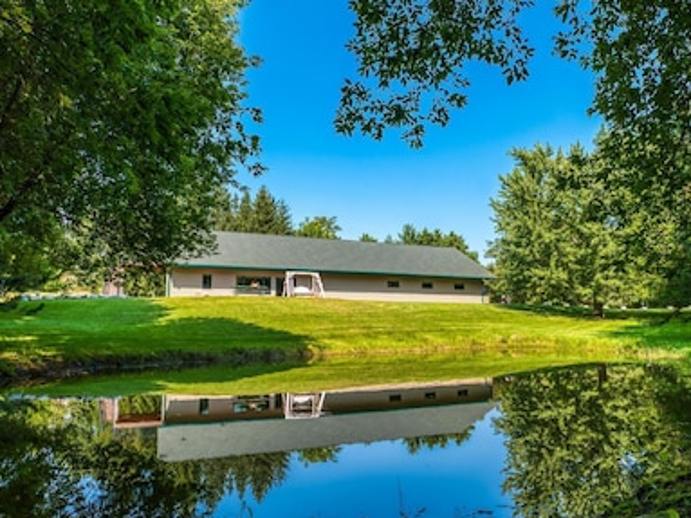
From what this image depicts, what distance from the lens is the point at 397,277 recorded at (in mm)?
42796

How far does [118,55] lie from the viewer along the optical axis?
5.50 metres

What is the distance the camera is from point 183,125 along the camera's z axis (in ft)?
22.7

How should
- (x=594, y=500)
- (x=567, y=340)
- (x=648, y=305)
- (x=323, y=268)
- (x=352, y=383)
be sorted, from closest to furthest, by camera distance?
(x=594, y=500)
(x=352, y=383)
(x=567, y=340)
(x=323, y=268)
(x=648, y=305)

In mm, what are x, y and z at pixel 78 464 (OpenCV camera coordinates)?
(-3435, 2655, 6996)

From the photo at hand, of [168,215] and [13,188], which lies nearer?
[13,188]

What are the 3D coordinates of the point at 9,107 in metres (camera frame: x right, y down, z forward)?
(-4.06, -1.83, 6.67)

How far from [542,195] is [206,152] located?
35745 millimetres

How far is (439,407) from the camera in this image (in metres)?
11.6

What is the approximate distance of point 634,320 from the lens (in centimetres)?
3372

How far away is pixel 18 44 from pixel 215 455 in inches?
219

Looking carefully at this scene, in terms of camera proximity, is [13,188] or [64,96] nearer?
[64,96]

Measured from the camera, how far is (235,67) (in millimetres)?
16525

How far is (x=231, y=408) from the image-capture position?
36.5 ft

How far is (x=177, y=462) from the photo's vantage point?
23.7 feet

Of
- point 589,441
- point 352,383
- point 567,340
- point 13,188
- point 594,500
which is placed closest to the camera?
point 594,500

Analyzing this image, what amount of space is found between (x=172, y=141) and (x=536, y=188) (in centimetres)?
4030

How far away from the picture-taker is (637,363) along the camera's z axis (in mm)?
18037

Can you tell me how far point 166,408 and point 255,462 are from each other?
14.5 feet

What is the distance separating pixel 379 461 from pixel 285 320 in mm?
21108

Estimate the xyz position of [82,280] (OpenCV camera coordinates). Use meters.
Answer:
(-9.16, 0.77, 19.04)

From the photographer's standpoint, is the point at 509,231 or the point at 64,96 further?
the point at 509,231

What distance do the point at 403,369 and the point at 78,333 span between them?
12.9 meters
